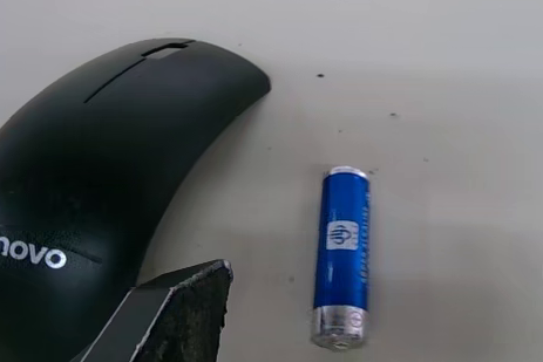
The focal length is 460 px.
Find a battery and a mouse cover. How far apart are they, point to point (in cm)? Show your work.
Battery: pixel (344, 257), depth: about 12.1 cm
Mouse cover: pixel (80, 191), depth: about 11.1 cm
Difference across the image: about 6.5 cm
Depth difference = 12.1 - 11.1 = 1.0 cm
Distance = sqrt(difference across the image^2 + depth difference^2) = sqrt(6.5^2 + 1.0^2) = 6.6 cm
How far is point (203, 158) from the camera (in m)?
0.141
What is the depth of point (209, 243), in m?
0.127
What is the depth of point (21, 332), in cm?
10.7
